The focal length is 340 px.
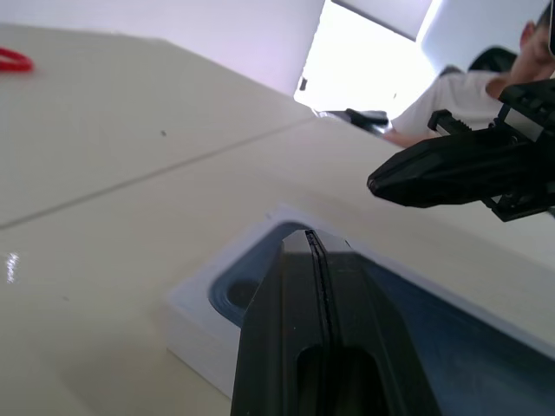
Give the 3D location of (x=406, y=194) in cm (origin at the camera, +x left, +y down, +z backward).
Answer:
(-6.3, -0.7, -16.7)

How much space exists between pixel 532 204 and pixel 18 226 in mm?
276

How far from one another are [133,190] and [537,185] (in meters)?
0.25

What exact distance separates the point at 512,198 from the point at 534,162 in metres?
0.02

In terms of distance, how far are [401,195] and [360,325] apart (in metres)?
0.12

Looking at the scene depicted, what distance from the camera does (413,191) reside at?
16.5cm

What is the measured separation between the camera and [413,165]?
16.4 cm

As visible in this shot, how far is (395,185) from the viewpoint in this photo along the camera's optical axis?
0.17 m

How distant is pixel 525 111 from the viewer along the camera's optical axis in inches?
6.47

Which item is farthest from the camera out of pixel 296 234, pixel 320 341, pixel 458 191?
pixel 458 191

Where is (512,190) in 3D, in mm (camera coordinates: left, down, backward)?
(-117, -10, -169)

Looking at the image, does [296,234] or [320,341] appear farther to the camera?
[296,234]

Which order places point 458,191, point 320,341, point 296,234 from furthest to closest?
point 458,191
point 296,234
point 320,341

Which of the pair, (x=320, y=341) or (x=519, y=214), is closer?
(x=320, y=341)

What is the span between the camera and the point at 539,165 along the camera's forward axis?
0.535 ft

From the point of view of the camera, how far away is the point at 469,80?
0.99 meters

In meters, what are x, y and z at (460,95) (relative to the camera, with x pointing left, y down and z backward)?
(-0.534, -0.332, -0.988)

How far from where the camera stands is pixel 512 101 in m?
0.17

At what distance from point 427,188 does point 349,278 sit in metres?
0.11

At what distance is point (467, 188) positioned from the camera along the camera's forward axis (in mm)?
163

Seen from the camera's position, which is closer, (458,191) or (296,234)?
(296,234)

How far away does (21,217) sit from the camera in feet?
0.63
